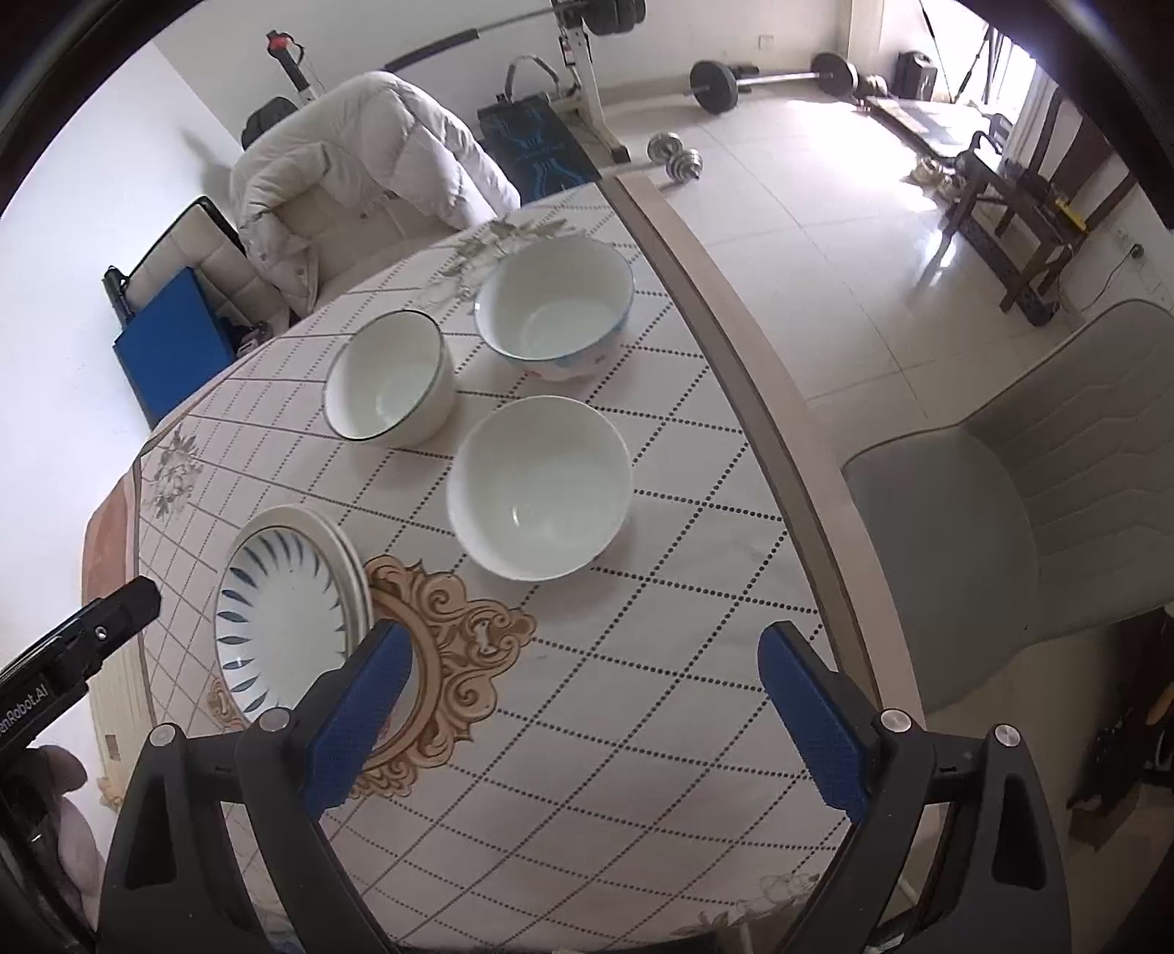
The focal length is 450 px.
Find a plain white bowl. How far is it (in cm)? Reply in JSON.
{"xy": [540, 481], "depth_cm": 31.3}
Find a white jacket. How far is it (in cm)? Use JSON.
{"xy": [376, 137], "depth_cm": 57.4}
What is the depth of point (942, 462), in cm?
50.0
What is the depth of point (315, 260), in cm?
78.3
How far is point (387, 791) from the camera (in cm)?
27.5
